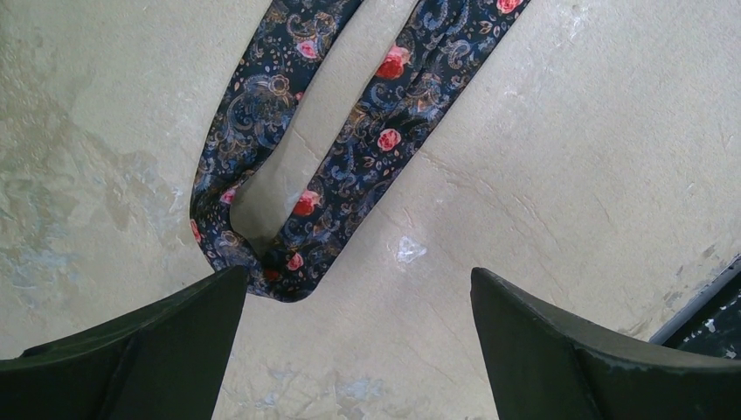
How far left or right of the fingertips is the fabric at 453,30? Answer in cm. 4.5 cm to the right.
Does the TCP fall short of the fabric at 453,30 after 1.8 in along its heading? yes
